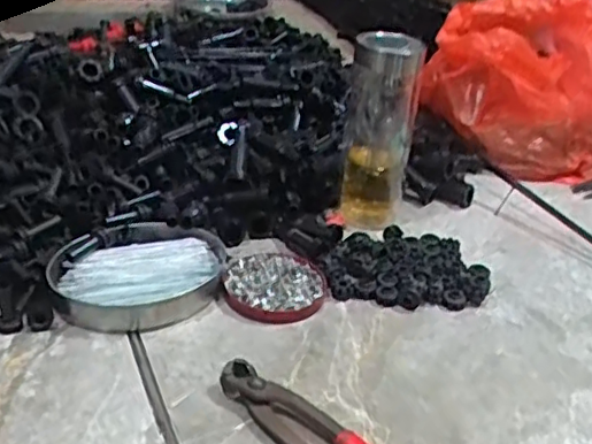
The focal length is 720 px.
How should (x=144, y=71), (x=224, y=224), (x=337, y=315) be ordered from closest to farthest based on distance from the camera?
1. (x=337, y=315)
2. (x=224, y=224)
3. (x=144, y=71)

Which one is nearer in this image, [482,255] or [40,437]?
[40,437]

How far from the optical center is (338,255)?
23.95 inches

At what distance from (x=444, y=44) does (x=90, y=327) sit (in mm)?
539

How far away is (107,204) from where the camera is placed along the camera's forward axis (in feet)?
2.033

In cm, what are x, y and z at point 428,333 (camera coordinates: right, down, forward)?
(10.2, 8.5, 54.9)

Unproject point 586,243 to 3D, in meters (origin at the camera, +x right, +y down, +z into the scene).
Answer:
(0.272, 0.020, 0.660)

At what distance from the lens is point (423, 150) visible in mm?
760

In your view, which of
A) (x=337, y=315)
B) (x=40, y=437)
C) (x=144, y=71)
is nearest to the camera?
(x=40, y=437)

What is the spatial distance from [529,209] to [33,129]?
1.592 ft

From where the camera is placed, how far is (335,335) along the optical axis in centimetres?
53.8

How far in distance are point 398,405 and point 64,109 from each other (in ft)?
1.429

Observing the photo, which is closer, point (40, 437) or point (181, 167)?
point (40, 437)

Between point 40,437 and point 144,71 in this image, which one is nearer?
point 40,437

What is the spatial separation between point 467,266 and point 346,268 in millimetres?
110

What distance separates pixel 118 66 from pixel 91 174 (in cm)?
21.1

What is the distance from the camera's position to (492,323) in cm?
56.3

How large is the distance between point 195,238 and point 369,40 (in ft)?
0.756

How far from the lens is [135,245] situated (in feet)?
1.974

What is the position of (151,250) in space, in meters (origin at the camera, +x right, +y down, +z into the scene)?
(-0.120, 0.023, 0.600)

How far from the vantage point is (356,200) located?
69.7cm

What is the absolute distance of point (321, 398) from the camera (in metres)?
0.480

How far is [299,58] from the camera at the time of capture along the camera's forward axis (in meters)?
1.034
